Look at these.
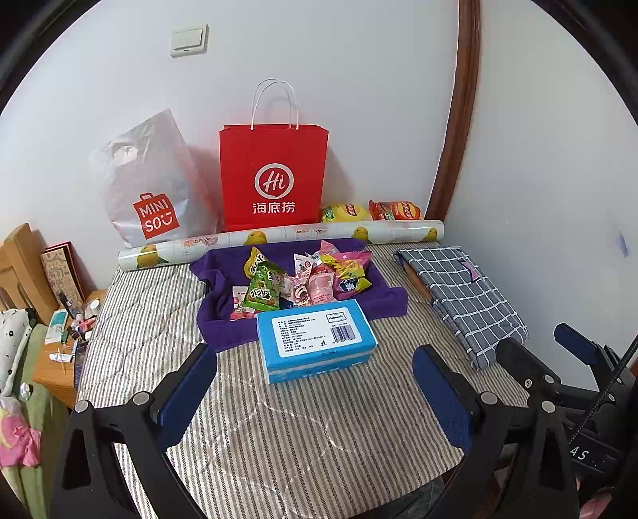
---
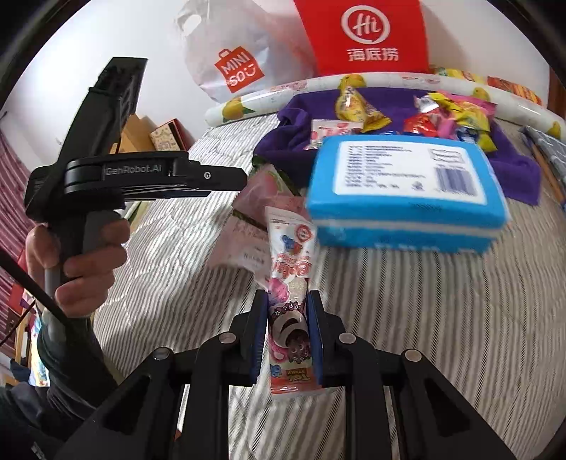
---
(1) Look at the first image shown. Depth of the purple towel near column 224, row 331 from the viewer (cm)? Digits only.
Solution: 34.4
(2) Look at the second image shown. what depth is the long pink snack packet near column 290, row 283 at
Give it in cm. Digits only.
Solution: 11.3
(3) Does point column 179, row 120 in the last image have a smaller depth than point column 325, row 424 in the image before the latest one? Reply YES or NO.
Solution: NO.
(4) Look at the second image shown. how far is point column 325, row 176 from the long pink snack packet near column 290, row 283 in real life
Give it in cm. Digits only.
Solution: 8.7
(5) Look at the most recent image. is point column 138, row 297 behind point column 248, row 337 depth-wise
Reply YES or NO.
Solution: YES.
